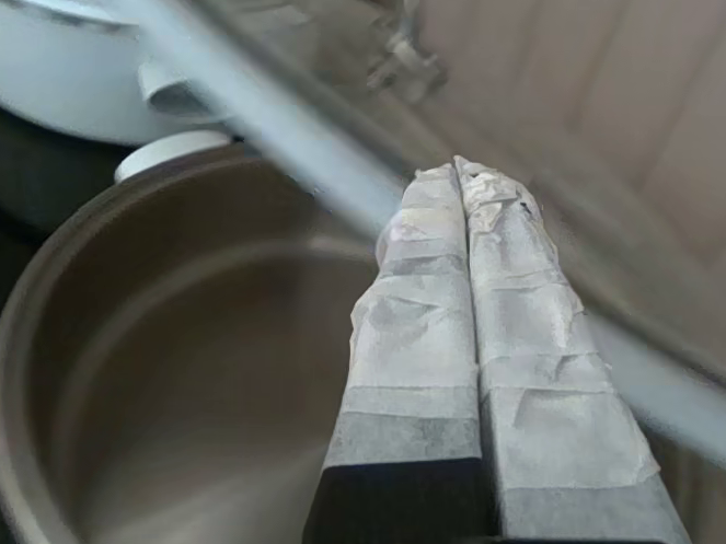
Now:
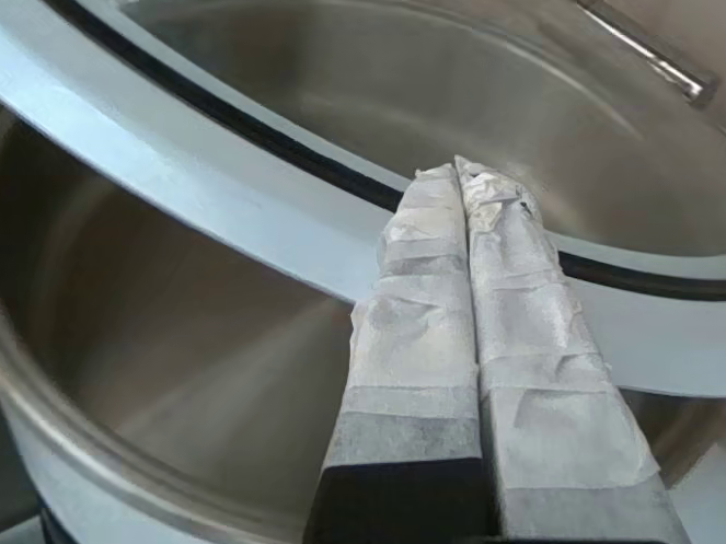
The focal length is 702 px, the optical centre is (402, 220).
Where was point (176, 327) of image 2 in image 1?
[184, 462]
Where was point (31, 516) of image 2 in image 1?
out of view
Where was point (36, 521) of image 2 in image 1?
out of view
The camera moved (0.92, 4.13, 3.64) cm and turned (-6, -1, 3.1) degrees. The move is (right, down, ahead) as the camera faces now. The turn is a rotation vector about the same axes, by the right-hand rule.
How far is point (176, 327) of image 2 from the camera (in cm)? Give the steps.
Match in image 1: (184, 462)
Lens distortion: small
Corrected for the turn = (184, 462) rotated by (6, 1, -3.1) degrees = (215, 392)
Parallax in y = 392 - 327 = 65 px
Pixels from centre = 392 - 220 = 172 px
Depth = (focal length × move down - pixels from centre × move ahead) / parallax = (702 × 4.13 - 172 × 3.64) / 65 = (2899.26 - 626.08) / 65 = 2273.18 / 65 = 35.0 cm
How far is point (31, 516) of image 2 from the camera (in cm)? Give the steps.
Match in image 1: out of view, so can't triangulate
Estimated depth ≈ 27.6 cm
